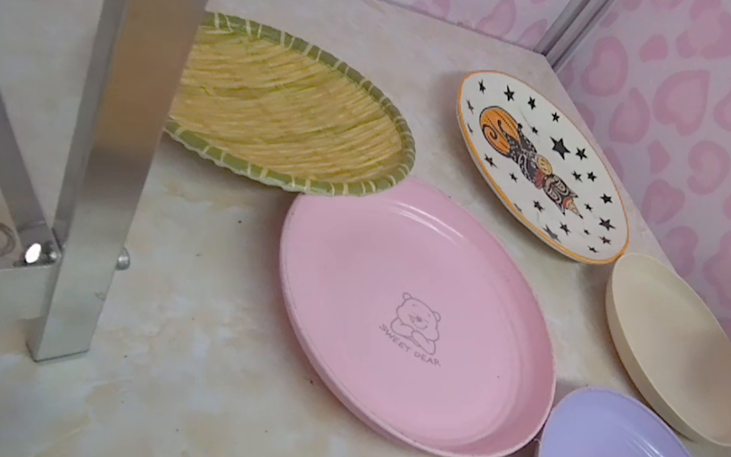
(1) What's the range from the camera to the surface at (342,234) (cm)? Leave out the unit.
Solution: 39.8
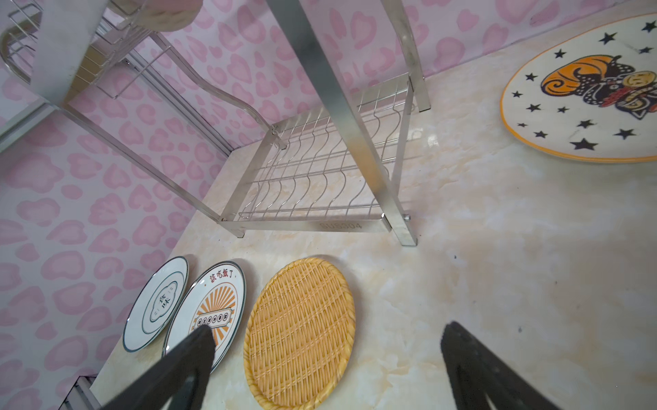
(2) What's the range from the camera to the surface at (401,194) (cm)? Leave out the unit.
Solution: 35.7
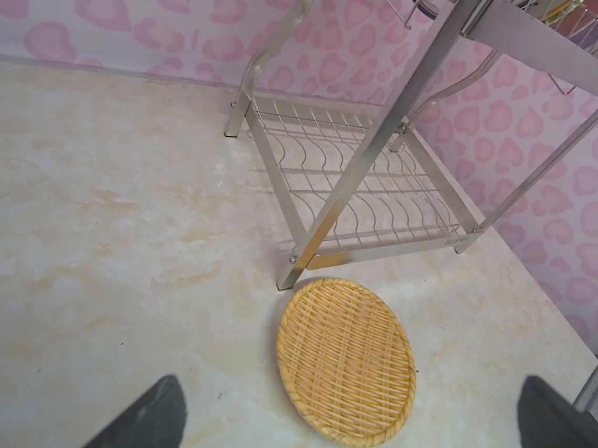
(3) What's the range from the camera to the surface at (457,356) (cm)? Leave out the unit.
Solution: 49.5
